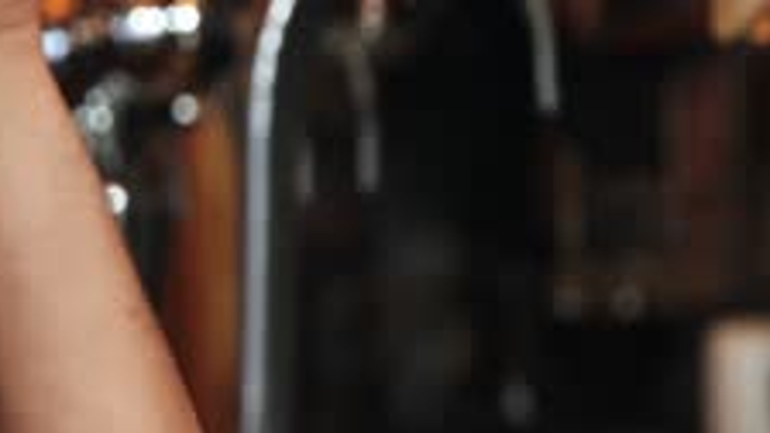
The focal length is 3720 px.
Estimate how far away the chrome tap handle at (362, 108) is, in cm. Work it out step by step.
Endpoints: (363, 0), (360, 193)
Real size ≈ 11.8 cm
Size in the image = √((363 - 360)² + (193 - 0)²) = 193 px
Distance from the camera = focal length × real size / size in the image = 3720 × 11.8 / 193 = 227.4 cm
